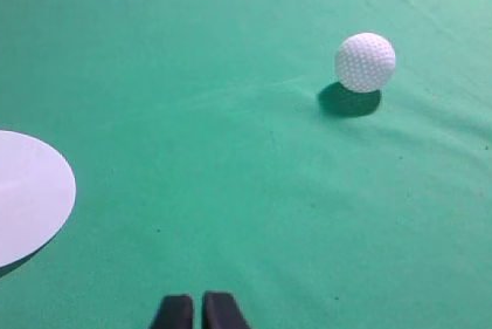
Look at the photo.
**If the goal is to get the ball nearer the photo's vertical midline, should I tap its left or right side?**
right

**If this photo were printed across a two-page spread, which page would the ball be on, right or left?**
right

